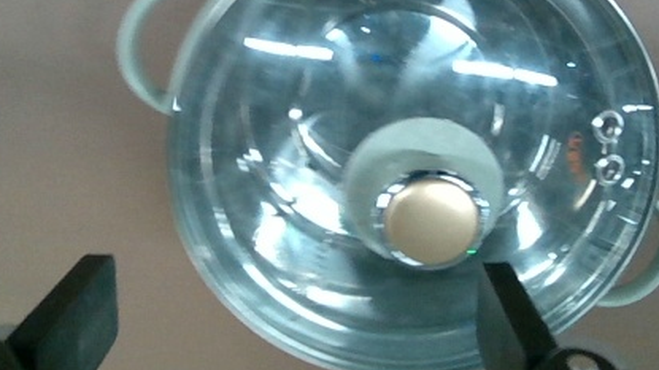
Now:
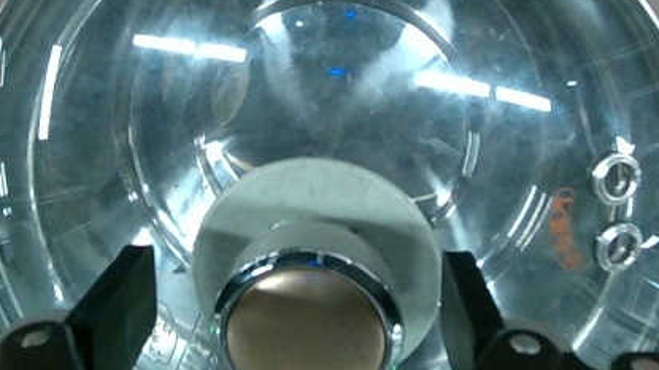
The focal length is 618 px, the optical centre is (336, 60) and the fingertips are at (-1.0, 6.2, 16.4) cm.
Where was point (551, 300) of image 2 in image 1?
[568, 205]
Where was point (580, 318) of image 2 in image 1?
[587, 215]
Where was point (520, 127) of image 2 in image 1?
[534, 96]
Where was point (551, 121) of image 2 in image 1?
[558, 91]
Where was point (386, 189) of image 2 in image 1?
[470, 135]
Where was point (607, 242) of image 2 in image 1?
[601, 167]
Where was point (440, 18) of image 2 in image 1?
[473, 20]
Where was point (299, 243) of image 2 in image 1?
[421, 167]
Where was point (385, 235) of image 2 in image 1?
[469, 163]
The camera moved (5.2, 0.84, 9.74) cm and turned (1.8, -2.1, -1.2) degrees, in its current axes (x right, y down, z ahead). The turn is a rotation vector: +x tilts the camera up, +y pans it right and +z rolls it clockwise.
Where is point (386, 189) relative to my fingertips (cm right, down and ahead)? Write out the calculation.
Same point in image 1: (470, 135)
Lens distortion: small
Without the rotation = (470, 135) rotated by (-1.8, 2.1, 1.2) degrees = (493, 159)
Parallax in x = 493 - 386 = 107 px
Pixels from centre = 493 - 336 = 157 px
Depth = (focal length · move right - pixels from centre · move ahead) / parallax = (618 · 5.2 - 157 · 9.74) / 107 = (3213.6 - 1529.18) / 107 = 1684.42 / 107 = 15.7 cm
Right of the camera = (x - centre x) · depth / focal length = (386 - 336) · 15.7 / 618 = 1.3 cm
Down from the camera = (y - centre y) · depth / focal length = (189 - 60) · 15.7 / 618 = 3.3 cm
From the fingertips = (right, down, depth) - fingertips = (1.3, 3.3, 15.7) - (-1.0, 6.2, 16.4) = (2.3, -2.9, -0.7) cm
Would closing now pinch that exact spot? no
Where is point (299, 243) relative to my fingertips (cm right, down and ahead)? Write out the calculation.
Same point in image 1: (421, 167)
Lens distortion: small
Without the rotation = (421, 167) rotated by (-1.8, 2.1, 1.2) degrees = (442, 190)
Parallax in x = 442 - 299 = 143 px
Pixels from centre = 442 - 336 = 106 px
Depth = (focal length · move right - pixels from centre · move ahead) / parallax = (618 · 5.2 - 106 · 9.74) / 143 = (3213.6 - 1032.44) / 143 = 2181.16 / 143 = 15.3 cm
Right of the camera = (x - centre x) · depth / focal length = (299 - 336) · 15.3 / 618 = -0.9 cm
Down from the camera = (y - centre y) · depth / focal length = (243 - 60) · 15.3 / 618 = 4.5 cm
From the fingertips = (right, down, depth) - fingertips = (-0.9, 4.5, 15.3) - (-1.0, 6.2, 16.4) = (0.1, -1.7, -1.1) cm
Would closing now pinch that exact spot? no
